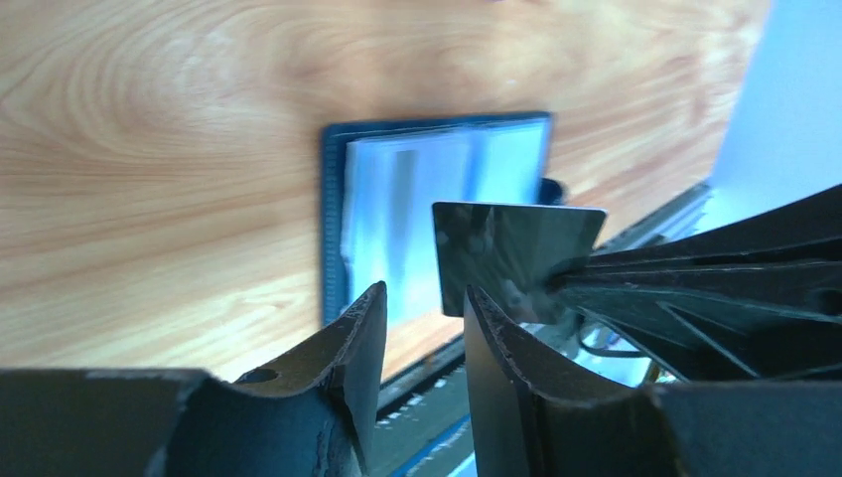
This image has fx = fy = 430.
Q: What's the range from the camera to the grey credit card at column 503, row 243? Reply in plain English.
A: I'd estimate 6.1 inches.
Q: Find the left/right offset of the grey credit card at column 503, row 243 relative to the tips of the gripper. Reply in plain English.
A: Just about 1.1 inches to the right.
